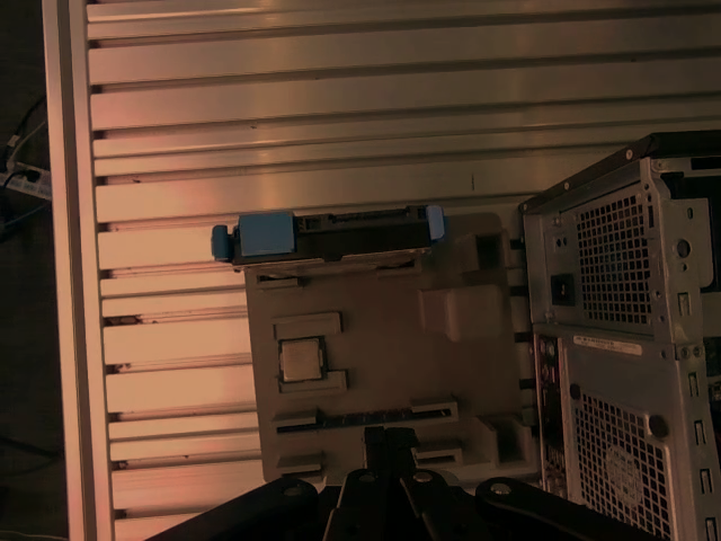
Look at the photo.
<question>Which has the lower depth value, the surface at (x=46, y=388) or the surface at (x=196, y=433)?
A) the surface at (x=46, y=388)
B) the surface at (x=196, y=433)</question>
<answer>B</answer>
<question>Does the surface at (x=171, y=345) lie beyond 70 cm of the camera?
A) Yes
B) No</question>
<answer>B</answer>
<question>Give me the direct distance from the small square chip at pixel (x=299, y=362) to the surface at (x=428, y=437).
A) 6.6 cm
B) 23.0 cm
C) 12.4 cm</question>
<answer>C</answer>
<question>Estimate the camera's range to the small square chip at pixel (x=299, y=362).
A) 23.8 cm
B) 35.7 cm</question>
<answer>B</answer>
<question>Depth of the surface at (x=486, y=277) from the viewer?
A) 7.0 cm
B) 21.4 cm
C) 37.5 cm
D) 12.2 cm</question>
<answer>C</answer>
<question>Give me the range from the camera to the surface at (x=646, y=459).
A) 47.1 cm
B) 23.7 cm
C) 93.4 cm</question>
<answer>B</answer>
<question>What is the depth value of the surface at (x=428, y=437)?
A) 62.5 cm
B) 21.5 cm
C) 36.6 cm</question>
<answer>C</answer>
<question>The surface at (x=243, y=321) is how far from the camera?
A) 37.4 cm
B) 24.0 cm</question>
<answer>A</answer>
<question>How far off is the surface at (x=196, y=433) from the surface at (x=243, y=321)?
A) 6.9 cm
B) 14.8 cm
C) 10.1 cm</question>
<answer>C</answer>
